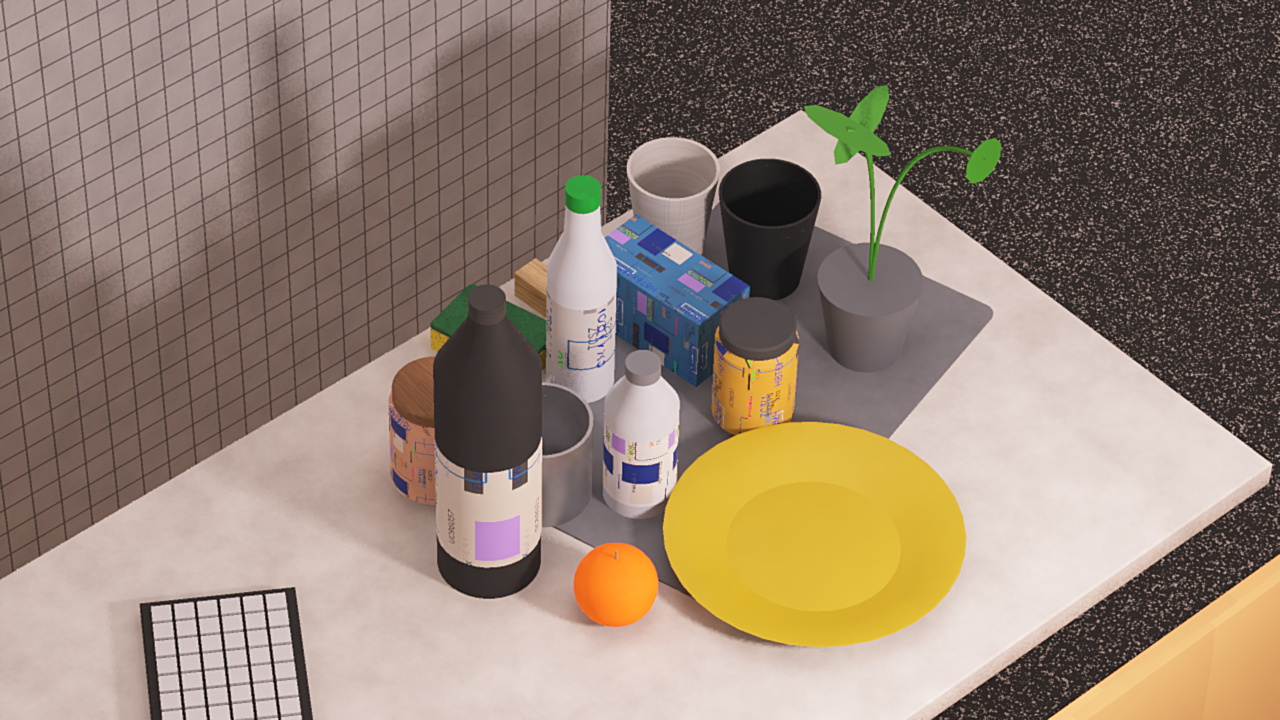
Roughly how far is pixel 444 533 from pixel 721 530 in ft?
0.804

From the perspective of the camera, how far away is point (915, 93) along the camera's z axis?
5049mm

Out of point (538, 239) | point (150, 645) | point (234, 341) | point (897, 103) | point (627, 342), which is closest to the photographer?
point (150, 645)

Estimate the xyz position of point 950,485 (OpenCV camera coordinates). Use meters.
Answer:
(0.268, 0.108, 3.472)

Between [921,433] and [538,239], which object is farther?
[538,239]

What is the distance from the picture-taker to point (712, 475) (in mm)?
3449

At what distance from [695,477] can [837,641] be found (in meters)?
0.217

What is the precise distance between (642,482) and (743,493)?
9.9 cm

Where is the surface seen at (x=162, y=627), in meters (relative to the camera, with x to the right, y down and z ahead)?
(-0.394, 0.221, 3.317)

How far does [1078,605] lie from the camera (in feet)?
11.129

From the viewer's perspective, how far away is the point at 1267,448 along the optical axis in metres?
4.629

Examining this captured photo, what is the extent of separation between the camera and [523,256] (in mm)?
4152

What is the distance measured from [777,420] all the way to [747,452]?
4.2 centimetres

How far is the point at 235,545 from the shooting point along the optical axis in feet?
11.171

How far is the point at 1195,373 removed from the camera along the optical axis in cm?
471.2

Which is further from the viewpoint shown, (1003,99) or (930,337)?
(1003,99)

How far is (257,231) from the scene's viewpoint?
12.548 feet
